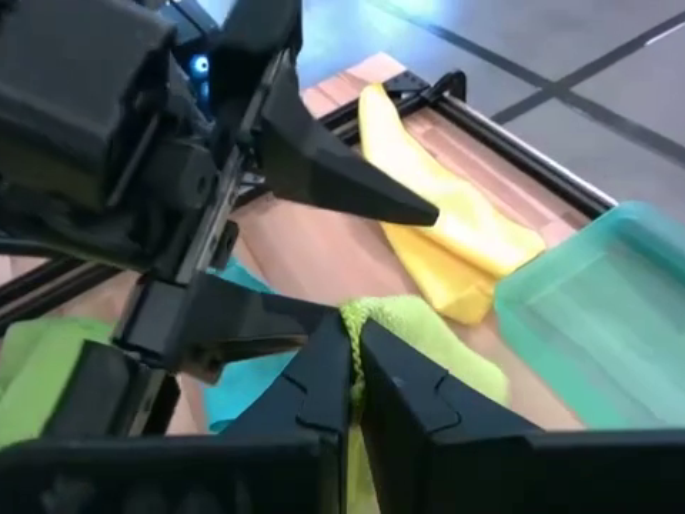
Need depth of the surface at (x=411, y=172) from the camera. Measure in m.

0.613 meters

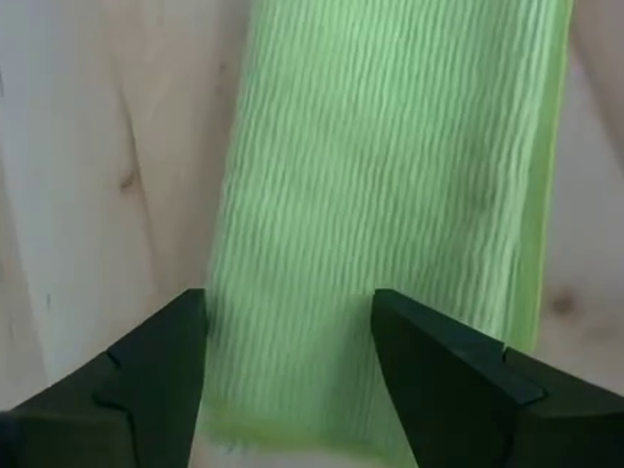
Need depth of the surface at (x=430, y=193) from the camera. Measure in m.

0.120 meters

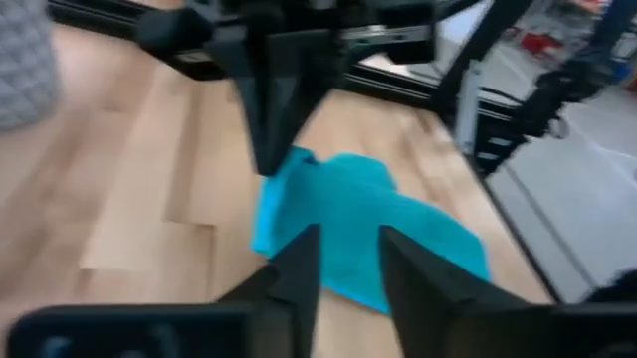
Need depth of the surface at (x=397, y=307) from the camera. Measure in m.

0.086 meters

